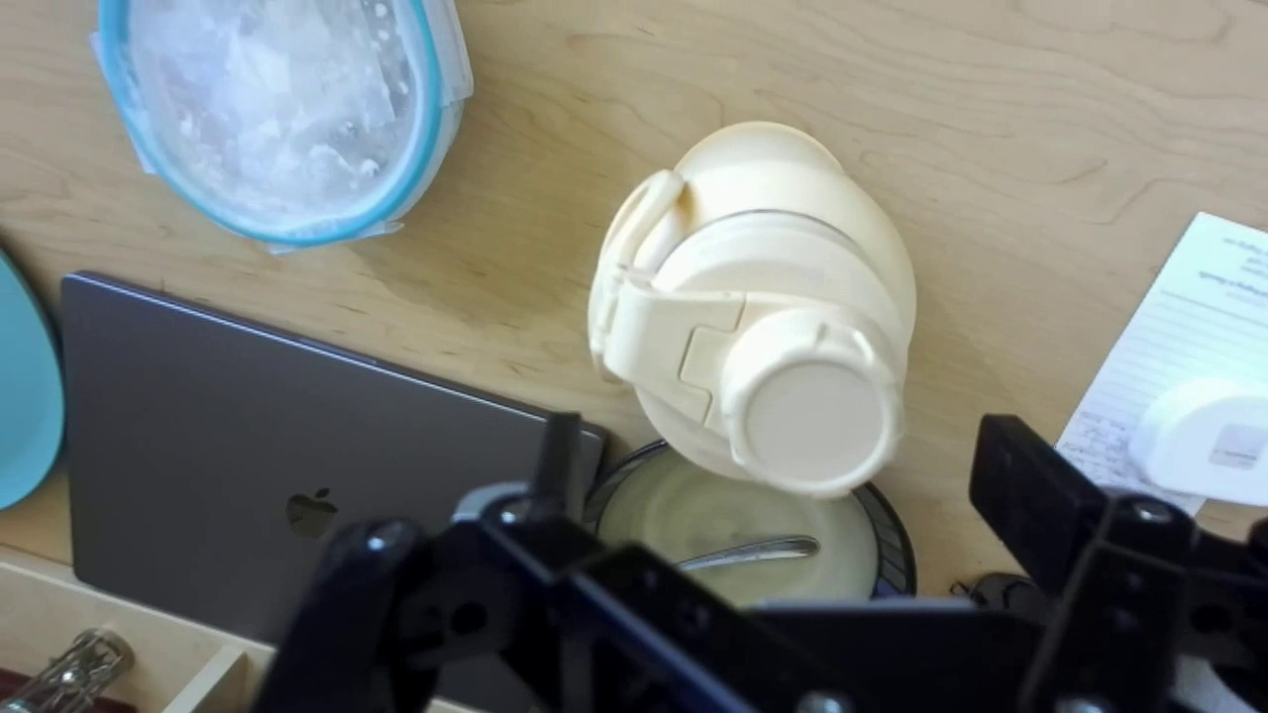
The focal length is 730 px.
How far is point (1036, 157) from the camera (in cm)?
37.2
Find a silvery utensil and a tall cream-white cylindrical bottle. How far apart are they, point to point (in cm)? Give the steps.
Silvery utensil: pixel (753, 552), depth ≈ 45.3 cm
Tall cream-white cylindrical bottle: pixel (768, 298), depth ≈ 16.9 cm
Gap in the image plane ≈ 14.1 cm
Depth gap = 45.3 - 16.9 = 28.4 cm
Straight-line distance = √(gap in the image plane² + depth gap²) = √(14.1² + 28.4²) = 31.7 cm
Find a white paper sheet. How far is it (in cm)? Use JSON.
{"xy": [1189, 327], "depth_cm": 39.0}
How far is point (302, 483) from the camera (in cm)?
48.3
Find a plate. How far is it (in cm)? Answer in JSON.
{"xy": [25, 386], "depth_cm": 49.2}
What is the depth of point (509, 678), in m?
0.52
